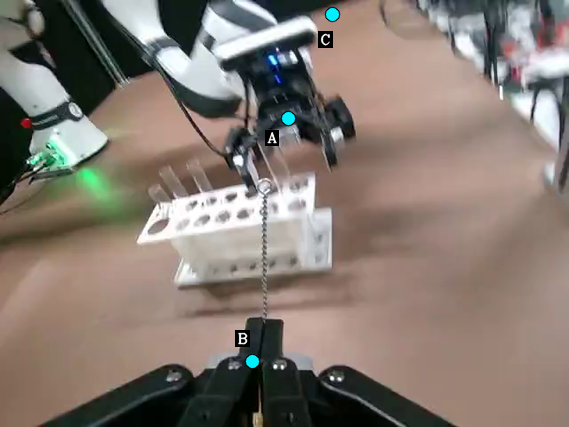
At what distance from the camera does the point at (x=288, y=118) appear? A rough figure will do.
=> 35 cm.
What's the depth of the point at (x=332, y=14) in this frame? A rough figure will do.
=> 124 cm.
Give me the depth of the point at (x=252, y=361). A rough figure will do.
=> 12 cm.
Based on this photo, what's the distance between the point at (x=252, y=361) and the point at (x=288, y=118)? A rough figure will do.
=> 28 cm.
